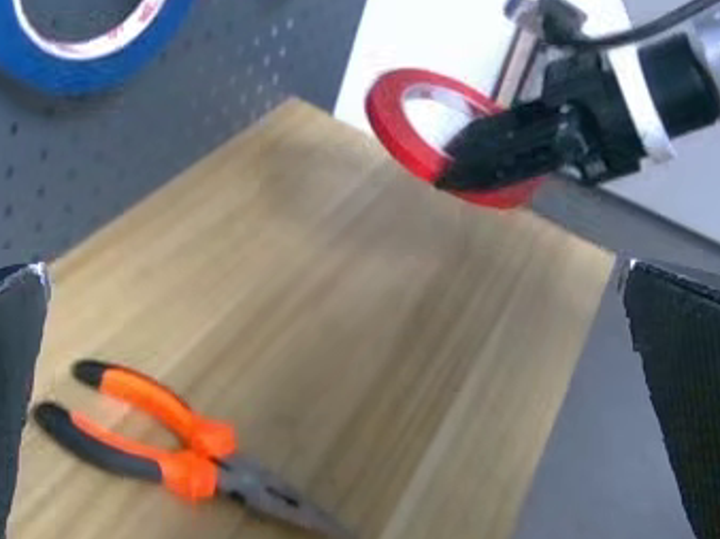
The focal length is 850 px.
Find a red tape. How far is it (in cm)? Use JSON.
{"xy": [395, 88], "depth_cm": 49.8}
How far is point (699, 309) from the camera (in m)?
0.087
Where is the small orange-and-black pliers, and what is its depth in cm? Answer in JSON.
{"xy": [205, 469], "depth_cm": 38.3}
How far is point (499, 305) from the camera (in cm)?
55.3
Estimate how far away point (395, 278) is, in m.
0.551
